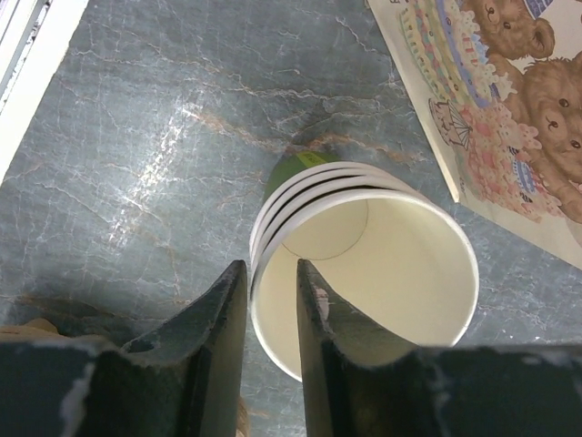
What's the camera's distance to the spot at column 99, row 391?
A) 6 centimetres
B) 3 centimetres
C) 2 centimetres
B

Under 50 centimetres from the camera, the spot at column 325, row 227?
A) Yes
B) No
A

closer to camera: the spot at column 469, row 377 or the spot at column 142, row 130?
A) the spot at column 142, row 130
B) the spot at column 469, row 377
B

